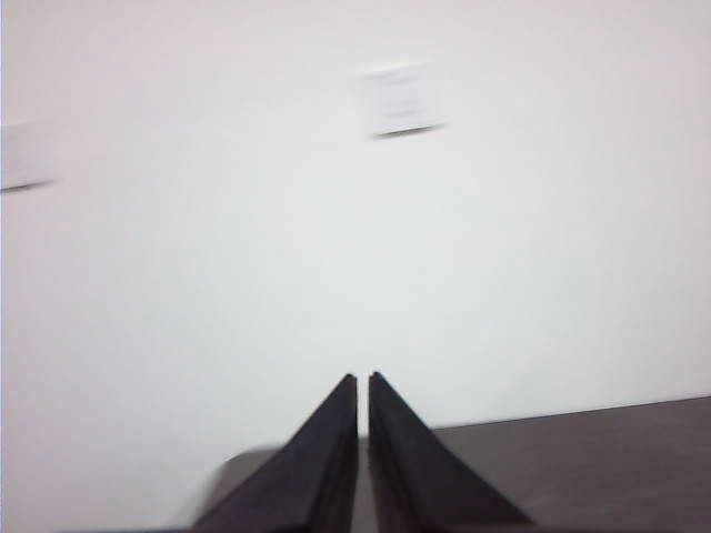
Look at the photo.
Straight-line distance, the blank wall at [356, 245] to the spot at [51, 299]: 43.9 cm.
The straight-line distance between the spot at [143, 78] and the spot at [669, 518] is 83.2 cm.
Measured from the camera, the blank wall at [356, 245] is 73.1 cm away.
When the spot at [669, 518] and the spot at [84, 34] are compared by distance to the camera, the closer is the spot at [669, 518].
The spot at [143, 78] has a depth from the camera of 68.1 cm.
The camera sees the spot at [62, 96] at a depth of 67.7 cm.
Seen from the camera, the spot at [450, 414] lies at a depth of 79.0 cm.
